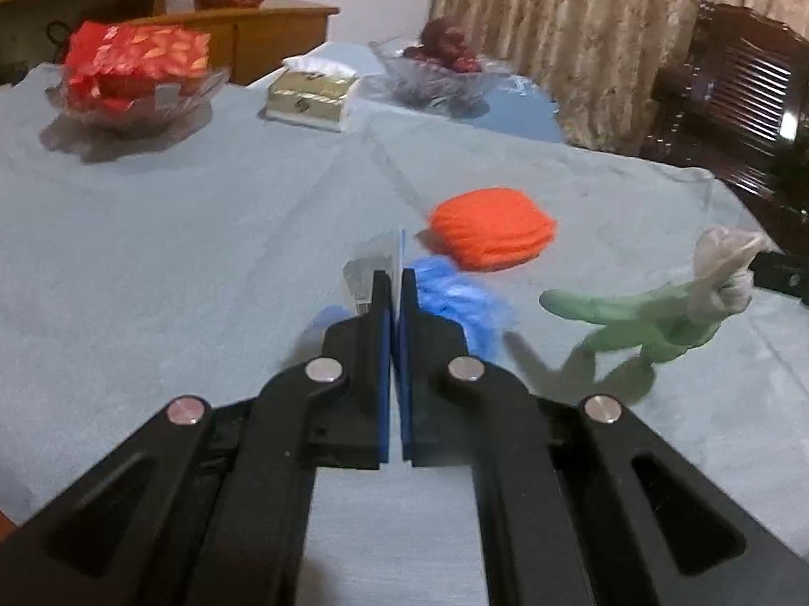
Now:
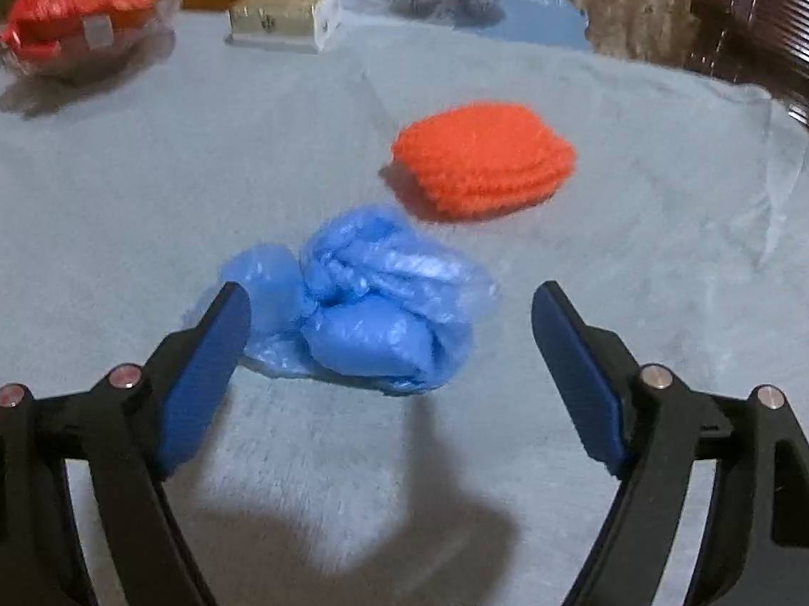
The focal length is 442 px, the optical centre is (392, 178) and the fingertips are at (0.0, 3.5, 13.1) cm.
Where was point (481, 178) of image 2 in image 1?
[494, 241]
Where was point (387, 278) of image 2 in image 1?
[453, 300]
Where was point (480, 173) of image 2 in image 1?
[493, 237]
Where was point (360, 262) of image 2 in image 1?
[436, 289]
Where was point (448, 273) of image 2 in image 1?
[489, 298]
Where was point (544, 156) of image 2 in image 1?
[536, 226]
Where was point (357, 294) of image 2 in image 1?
[436, 309]
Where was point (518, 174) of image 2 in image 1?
[518, 239]
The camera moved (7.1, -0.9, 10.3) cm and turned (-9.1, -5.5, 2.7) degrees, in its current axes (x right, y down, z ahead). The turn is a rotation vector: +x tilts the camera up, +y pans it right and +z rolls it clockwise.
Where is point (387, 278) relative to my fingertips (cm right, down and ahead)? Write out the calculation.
In image 1: (453, 300)
Lens distortion: small
With the camera's turn undone = (453, 300) rotated by (9.1, 5.5, -2.7) degrees = (499, 225)
Disparity in x = 499 − 387 = 112 px
Pixels from centre = 499 − 392 = 107 px
Depth = (focal length × move right − pixels from centre × move ahead) ÷ disparity = (442 × 7.1 − 107 × 10.3) ÷ 112 = (3138.2 − 1102.1) ÷ 112 = 2036.1 ÷ 112 = 18.2 cm
Right of the camera = (x − centre x) × depth ÷ focal length = (387 − 392) × 18.2 ÷ 442 = -0.2 cm
Down from the camera = (y − centre y) × depth ÷ focal length = (278 − 178) × 18.2 ÷ 442 = 4.1 cm
Offset = (right, down, depth) − fingertips = (-0.2, 4.1, 18.2) − (0.0, 3.5, 13.1) = (-0.2, 0.6, 5.1) cm
Would closing now pinch that exact spot? no
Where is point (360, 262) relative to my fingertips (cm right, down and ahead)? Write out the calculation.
In image 1: (436, 289)
Lens distortion: small
With the camera's turn undone = (436, 289) rotated by (9.1, 5.5, -2.7) degrees = (481, 215)
Disparity in x = 481 − 360 = 121 px
Pixels from centre = 481 − 392 = 89 px
Depth = (focal length × move right − pixels from centre × move ahead) ÷ disparity = (442 × 7.1 − 89 × 10.3) ÷ 121 = (3138.2 − 916.7) ÷ 121 = 2221.5 ÷ 121 = 18.4 cm
Right of the camera = (x − centre x) × depth ÷ focal length = (360 − 392) × 18.4 ÷ 442 = -1.3 cm
Down from the camera = (y − centre y) × depth ÷ focal length = (262 − 178) × 18.4 ÷ 442 = 3.5 cm
Offset = (right, down, depth) − fingertips = (-1.3, 3.5, 18.4) − (0.0, 3.5, 13.1) = (-1.3, 0.0, 5.3) cm
Would closing now pinch that exact spot? no
